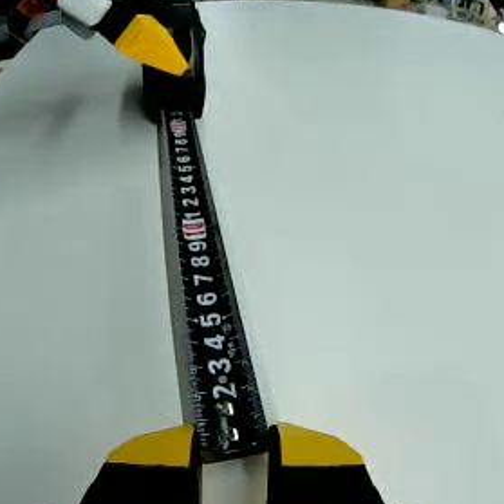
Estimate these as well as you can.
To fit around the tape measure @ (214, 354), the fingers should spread 2.6 cm.
